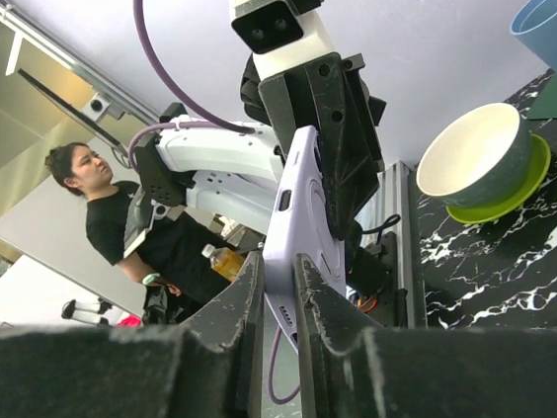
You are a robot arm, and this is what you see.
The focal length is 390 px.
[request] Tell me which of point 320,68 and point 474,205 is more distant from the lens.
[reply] point 474,205
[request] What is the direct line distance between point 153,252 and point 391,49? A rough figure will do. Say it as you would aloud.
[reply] fifty-three inches
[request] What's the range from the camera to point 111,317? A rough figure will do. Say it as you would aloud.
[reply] one hundred fifteen inches
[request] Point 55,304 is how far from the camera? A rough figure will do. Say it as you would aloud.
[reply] one hundred twelve inches
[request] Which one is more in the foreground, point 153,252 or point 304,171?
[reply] point 304,171
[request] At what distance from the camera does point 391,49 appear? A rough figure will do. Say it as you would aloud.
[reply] twenty-six inches
